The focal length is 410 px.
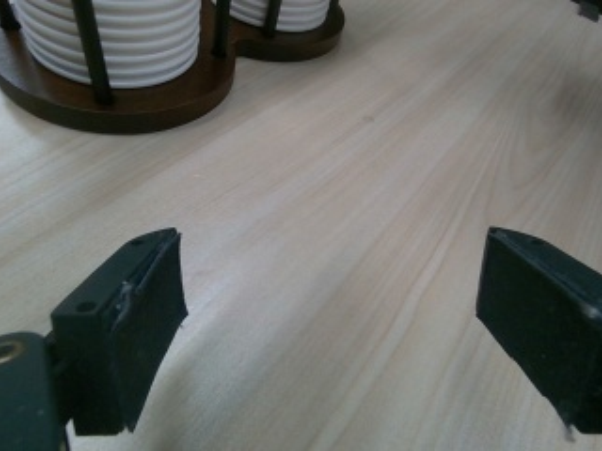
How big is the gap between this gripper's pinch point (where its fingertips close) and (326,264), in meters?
0.040

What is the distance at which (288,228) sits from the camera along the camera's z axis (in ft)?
0.522

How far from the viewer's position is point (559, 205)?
21.2cm

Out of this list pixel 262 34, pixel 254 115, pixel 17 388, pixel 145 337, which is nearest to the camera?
pixel 17 388

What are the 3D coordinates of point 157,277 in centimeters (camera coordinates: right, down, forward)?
(-2.9, 1.0, 8.1)

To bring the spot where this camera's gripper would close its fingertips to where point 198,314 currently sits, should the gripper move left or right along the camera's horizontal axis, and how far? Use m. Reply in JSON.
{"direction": "left", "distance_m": 0.040}

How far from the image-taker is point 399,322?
145 millimetres

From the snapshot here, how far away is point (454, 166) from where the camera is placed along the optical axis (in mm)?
210

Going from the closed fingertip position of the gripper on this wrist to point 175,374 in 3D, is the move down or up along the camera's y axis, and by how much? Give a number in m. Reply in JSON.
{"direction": "down", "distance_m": 0.035}

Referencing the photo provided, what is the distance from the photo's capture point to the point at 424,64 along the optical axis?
10.75 inches

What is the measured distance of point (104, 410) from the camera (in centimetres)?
6.7

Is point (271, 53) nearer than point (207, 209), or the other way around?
point (207, 209)

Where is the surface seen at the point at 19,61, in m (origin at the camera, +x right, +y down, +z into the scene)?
(-0.116, -0.068, 0.165)

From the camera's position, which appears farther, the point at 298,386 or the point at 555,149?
the point at 555,149

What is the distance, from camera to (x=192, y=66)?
0.189 metres

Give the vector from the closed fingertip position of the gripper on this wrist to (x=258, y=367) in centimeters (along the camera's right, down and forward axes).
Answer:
(-2.0, 3.5, 0.9)

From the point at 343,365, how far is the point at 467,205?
106 mm

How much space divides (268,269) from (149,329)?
69mm

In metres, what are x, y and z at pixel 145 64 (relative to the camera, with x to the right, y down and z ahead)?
(-0.063, -0.065, 0.164)

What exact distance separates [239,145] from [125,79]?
0.053 meters

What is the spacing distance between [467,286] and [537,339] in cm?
9.6

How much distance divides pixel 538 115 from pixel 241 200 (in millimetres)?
217

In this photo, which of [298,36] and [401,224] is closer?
[401,224]

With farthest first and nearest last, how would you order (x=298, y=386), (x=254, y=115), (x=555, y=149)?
1. (x=555, y=149)
2. (x=254, y=115)
3. (x=298, y=386)

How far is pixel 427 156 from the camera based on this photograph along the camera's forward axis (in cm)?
21.0

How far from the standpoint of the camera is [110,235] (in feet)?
0.453

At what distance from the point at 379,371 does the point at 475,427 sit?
0.034 metres
